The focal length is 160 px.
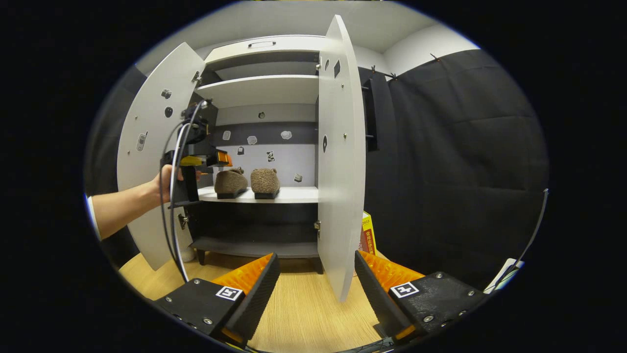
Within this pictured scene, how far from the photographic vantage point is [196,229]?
46.6 cm

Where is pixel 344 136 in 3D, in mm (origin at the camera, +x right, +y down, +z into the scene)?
(45, -74, 223)

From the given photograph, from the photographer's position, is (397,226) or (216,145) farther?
(397,226)

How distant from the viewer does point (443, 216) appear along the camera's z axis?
66.6 centimetres

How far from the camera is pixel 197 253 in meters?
0.407

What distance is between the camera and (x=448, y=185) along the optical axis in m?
0.655

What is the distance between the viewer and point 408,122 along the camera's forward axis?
903 mm

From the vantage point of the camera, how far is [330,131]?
30.1 cm

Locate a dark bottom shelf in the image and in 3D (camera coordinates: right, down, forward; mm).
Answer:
(254, 246), at (-199, 252, 455)

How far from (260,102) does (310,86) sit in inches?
10.79

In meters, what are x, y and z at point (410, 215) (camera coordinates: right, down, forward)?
(0.647, 0.271, 0.884)

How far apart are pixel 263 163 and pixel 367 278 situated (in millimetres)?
691

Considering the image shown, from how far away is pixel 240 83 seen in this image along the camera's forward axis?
422 mm

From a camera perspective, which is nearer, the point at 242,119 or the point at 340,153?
the point at 340,153

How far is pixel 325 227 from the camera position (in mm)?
347

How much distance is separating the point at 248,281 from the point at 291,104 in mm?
792

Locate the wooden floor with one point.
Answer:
(303, 313)

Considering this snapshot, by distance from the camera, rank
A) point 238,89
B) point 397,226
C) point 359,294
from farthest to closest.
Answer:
point 397,226
point 238,89
point 359,294

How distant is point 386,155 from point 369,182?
0.824 ft
